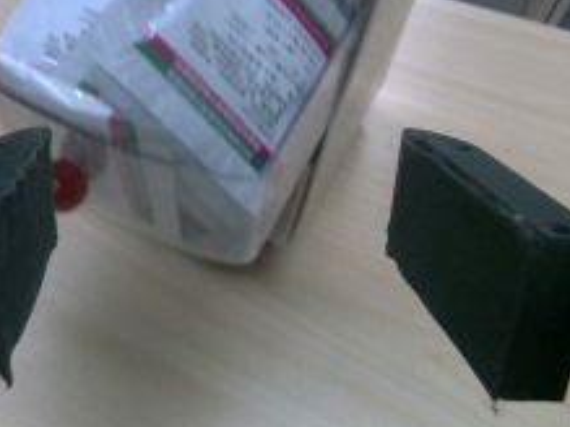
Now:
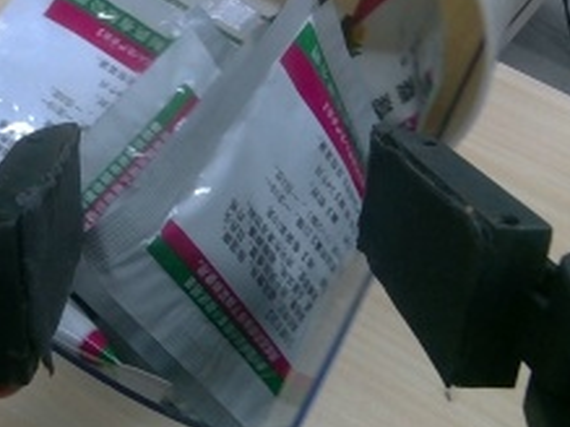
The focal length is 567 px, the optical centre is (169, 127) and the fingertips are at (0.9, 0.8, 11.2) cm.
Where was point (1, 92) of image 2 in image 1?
[46, 17]
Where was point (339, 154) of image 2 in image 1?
[293, 5]
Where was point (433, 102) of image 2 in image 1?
out of view
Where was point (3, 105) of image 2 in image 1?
[49, 24]
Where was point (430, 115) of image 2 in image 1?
[361, 0]
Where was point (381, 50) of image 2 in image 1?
out of view
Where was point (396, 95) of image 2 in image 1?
out of view
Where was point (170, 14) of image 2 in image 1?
out of view
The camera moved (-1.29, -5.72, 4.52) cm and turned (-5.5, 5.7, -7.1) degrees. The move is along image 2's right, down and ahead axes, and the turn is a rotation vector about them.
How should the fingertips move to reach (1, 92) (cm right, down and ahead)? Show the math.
In image 1: (46, 17)
Lens distortion: small
Without the rotation = (46, 17) rotated by (5.5, -5.7, 7.1) degrees = (1, -63)
Shift in y = -63 - 92 = -155 px
Pixels from centre = -63 - 127 = -190 px
Depth = (focal length × move down - pixels from centre × move ahead) / shift = (567 × (-5.72) - (-190) × 4.52) / (-155) = (-3243.24 - (-858.8)) / (-155) = -2384.44 / (-155) = 15.4 cm
Right of the camera = (x - centre x) × depth / focal length = (1 - 169) × 15.4 / 567 = -4.6 cm
Down from the camera = (y - centre y) × depth / focal length = (92 - 127) × 15.4 / 567 = -1.0 cm
Offset = (right, down, depth) - fingertips = (-4.6, -1.0, 15.4) - (0.9, 0.8, 11.2) = (-5.5, -1.8, 4.2) cm
If I closed now, would that point be between the fingertips? no
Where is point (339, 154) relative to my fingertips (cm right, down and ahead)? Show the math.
In image 1: (293, 5)
Lens distortion: small
Without the rotation = (293, 5) rotated by (5.5, -5.7, 7.1) degrees = (255, -37)
Shift in y = -37 - 154 = -191 px
Pixels from centre = -37 - 127 = -164 px
Depth = (focal length × move down - pixels from centre × move ahead) / shift = (567 × (-5.72) - (-164) × 4.52) / (-191) = (-3243.24 - (-741.28)) / (-191) = -2501.96 / (-191) = 13.1 cm
Right of the camera = (x - centre x) × depth / focal length = (339 - 169) × 13.1 / 567 = 3.9 cm
Down from the camera = (y - centre y) × depth / focal length = (154 - 127) × 13.1 / 567 = 0.6 cm
Offset = (right, down, depth) - fingertips = (3.9, 0.6, 13.1) - (0.9, 0.8, 11.2) = (3.0, -0.2, 1.9) cm
If I closed now, would that point be between the fingertips? no
